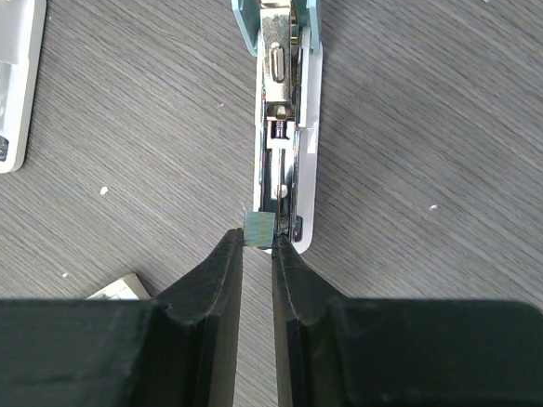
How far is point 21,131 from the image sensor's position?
0.198m

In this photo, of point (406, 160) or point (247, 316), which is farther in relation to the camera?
point (247, 316)

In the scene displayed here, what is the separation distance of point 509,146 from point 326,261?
0.320 ft

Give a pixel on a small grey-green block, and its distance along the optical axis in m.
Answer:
(259, 228), 0.147 m

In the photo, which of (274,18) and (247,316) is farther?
(247,316)

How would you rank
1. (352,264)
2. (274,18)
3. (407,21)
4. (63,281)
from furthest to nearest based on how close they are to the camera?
1. (63,281)
2. (352,264)
3. (407,21)
4. (274,18)

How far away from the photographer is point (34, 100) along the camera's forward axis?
7.87 inches

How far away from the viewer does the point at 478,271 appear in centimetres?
17.3

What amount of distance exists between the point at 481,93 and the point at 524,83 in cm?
1.7

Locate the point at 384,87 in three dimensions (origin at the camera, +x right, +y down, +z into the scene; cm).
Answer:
(5.1, -5.3, 16.5)

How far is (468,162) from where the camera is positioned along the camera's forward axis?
6.48 inches

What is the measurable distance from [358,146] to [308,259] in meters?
0.062

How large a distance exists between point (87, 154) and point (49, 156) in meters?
0.026

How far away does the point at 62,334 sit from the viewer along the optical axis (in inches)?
1.24

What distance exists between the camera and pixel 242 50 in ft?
0.570

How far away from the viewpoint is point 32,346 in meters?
0.031

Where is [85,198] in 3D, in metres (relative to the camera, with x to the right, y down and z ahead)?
(-0.107, -0.003, 0.206)

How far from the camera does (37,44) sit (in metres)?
0.188
